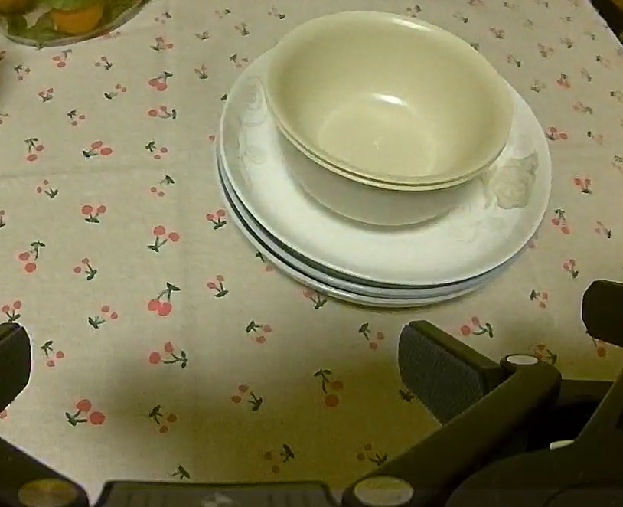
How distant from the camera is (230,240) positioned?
28.9 cm

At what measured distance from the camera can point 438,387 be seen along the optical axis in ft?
0.417

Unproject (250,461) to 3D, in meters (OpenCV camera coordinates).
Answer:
(-0.023, 0.089, 0.232)

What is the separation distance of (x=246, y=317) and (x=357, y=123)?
11.2 cm

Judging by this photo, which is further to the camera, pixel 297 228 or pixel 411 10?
pixel 411 10

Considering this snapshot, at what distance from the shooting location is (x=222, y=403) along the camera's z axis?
0.801 ft

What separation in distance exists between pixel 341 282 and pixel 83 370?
12.4 centimetres

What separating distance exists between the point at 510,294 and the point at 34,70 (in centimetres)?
32.9

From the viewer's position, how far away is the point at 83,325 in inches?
9.97

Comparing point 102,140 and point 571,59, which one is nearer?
point 102,140

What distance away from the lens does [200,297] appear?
0.885 feet

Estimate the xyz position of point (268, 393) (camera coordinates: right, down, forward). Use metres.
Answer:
(-0.018, 0.063, 0.249)

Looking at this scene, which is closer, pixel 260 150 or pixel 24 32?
pixel 260 150

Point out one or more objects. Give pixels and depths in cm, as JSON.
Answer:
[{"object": "cherry-print tablecloth", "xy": [82, 256], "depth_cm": 27.2}]

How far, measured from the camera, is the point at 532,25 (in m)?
0.434

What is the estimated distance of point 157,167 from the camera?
306 mm

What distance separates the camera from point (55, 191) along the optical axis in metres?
0.290

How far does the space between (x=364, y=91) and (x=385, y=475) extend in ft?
0.814
